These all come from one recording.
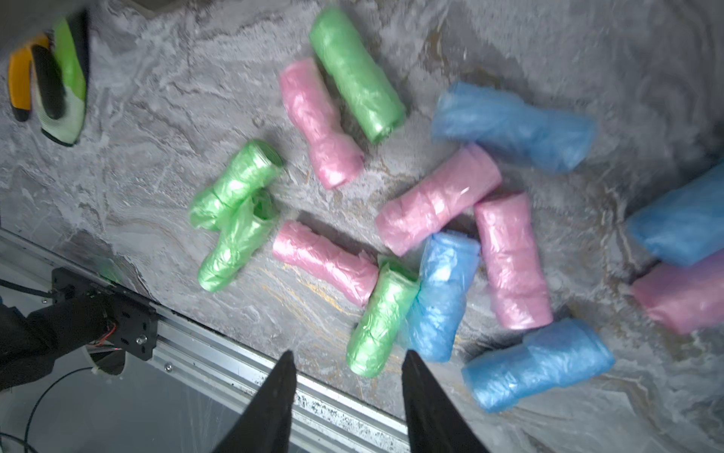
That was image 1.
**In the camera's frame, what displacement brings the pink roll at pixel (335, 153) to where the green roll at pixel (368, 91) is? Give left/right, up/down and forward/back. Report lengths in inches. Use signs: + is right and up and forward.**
(1.0, 1.7, -0.4)

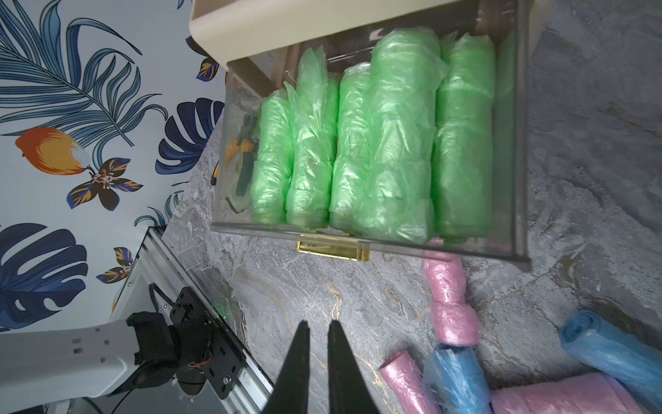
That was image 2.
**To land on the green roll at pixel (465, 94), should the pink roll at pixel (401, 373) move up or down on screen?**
up

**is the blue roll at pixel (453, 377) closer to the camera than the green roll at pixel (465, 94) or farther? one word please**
farther

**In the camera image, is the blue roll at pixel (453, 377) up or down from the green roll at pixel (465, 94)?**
down

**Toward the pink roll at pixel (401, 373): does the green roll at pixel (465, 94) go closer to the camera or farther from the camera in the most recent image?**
farther

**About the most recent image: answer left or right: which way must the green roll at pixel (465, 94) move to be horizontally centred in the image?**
left

